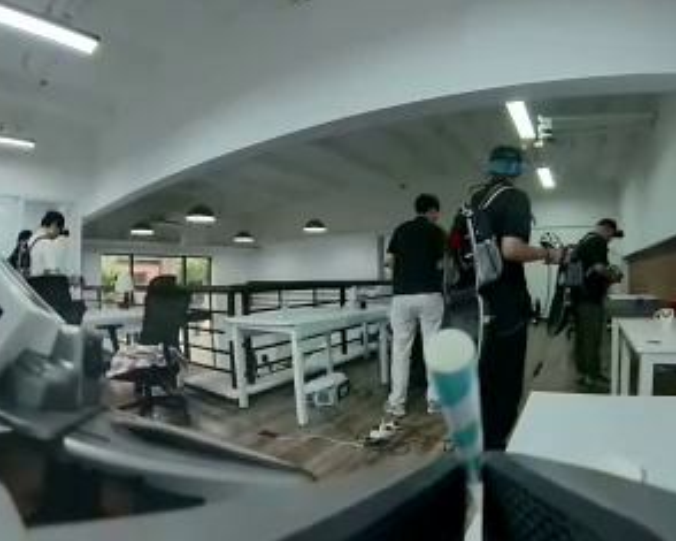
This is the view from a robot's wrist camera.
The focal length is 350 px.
[INFO] pixel (332,42) camera range: 250 centimeters
[INFO] pixel (313,219) distance from lens: 522 centimeters
[INFO] pixel (288,222) camera range: 550 centimeters
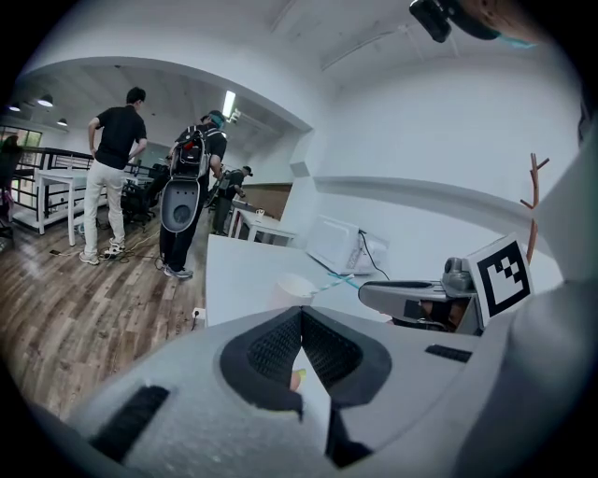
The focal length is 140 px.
[INFO] the cup near (291,288) camera range: 25 centimeters
[INFO] pixel (324,171) distance from lens: 155 centimeters
[INFO] pixel (209,304) camera range: 24 centimeters
